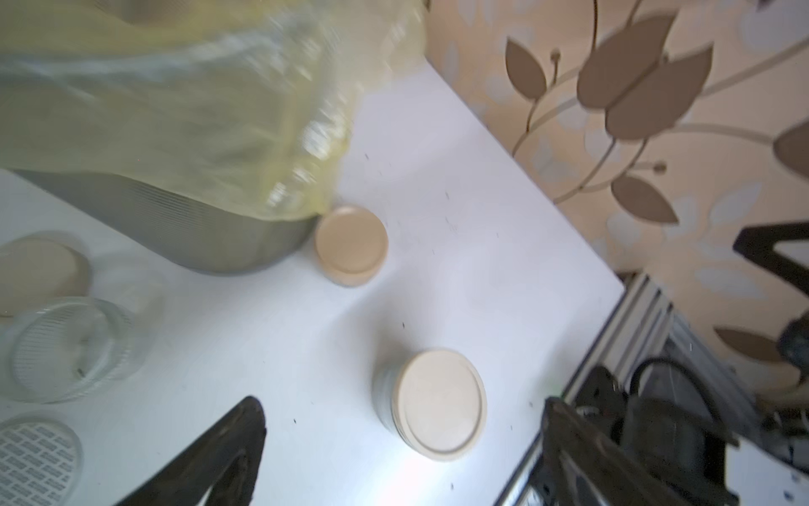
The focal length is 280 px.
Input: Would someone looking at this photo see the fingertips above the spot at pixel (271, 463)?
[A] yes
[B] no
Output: A
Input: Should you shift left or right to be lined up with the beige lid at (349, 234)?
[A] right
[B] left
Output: B
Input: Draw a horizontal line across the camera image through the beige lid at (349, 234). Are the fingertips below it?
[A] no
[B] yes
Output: B
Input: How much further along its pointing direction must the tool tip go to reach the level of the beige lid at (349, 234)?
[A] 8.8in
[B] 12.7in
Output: A
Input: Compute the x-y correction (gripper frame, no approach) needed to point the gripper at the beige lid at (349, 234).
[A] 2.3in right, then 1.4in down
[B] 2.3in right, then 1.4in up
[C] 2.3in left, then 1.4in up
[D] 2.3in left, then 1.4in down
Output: D
